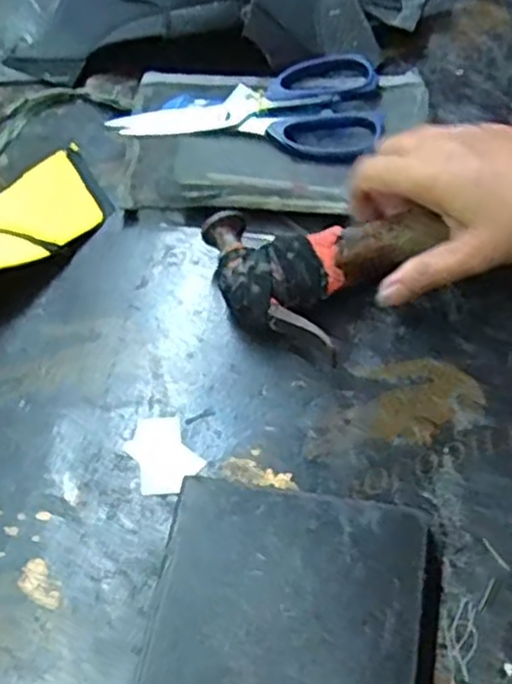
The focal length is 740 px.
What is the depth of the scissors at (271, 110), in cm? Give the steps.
Opposite edges: (107, 124), (383, 124)
Actual size across the line of sight ≈ 19.6 cm
Apparent size = 383 - 107 = 276 px
Depth = focal length × actual size / apparent size = 740 × 19.6 / 276 = 52.6 cm
